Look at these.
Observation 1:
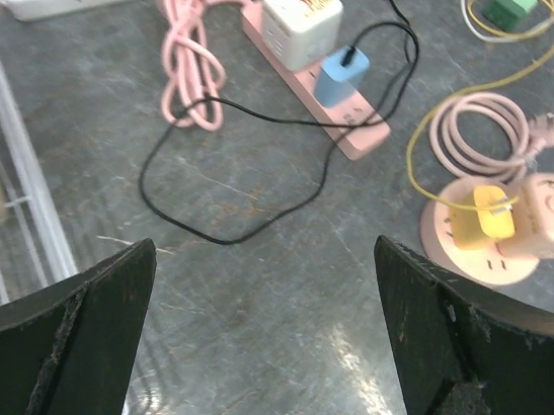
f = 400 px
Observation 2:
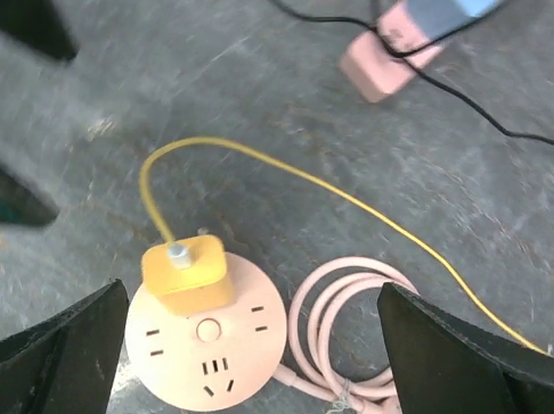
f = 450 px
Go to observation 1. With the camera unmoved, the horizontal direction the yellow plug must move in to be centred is left.
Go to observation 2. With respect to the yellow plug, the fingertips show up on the right side of the frame.
